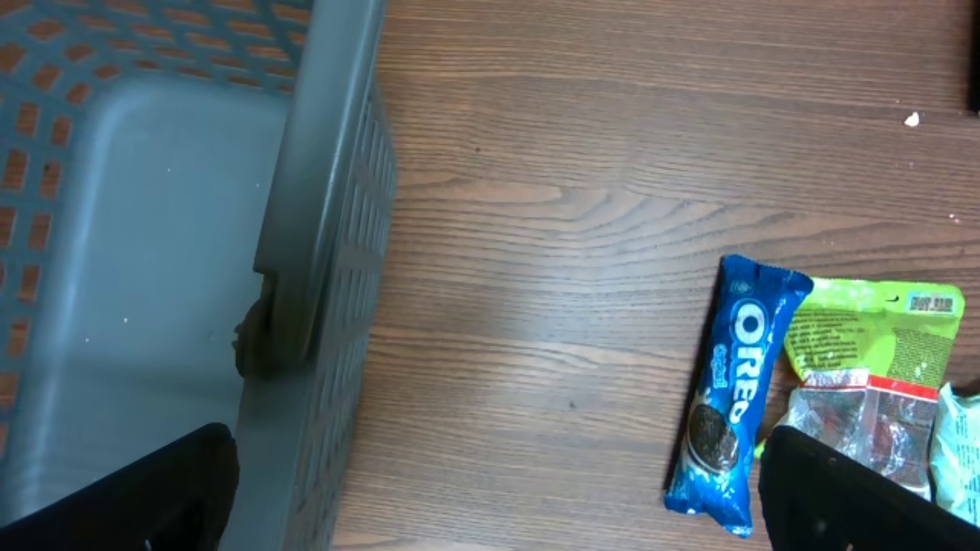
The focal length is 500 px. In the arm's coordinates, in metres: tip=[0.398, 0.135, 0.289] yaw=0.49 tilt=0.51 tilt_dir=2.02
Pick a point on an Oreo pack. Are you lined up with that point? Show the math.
Oreo pack: at (763, 291)
Where the gripper would land: (483, 339)
Offset right in the picture ~ 0.205 m
Offset up in the picture ~ 0.038 m
Picture right, in the arm's axes = (cos(yaw), sin(yaw)) = (cos(0.49), sin(0.49)) = (0.882, 0.471)
Picture up, in the arm's axes = (-sin(yaw), cos(yaw)) = (-0.471, 0.882)
Move = offset right * picture right + offset up * picture up = 0.205 * (0.882, 0.471) + 0.038 * (-0.471, 0.882) = (0.163, 0.130) m
Goal = tip + move = (0.398, 0.135) + (0.163, 0.130) = (0.561, 0.265) m
Length of the move = sqrt(0.163**2 + 0.130**2) = 0.208 m
Lined up (within 0.02 m)? 0.208 >= 0.02, so no
